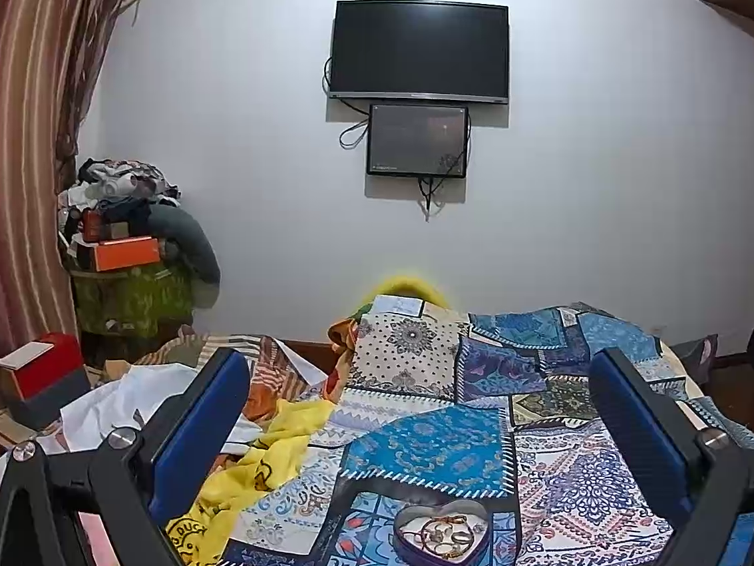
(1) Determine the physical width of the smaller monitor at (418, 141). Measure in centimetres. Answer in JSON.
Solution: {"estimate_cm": 39.8}
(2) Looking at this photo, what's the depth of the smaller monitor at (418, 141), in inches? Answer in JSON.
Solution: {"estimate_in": 62.9}
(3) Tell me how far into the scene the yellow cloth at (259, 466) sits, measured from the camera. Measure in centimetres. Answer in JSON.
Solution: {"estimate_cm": 51.9}
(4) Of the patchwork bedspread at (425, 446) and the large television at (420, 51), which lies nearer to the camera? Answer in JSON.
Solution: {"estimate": "patchwork bedspread"}
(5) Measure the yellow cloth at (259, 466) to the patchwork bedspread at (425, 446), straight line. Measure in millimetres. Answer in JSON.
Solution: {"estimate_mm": 261}
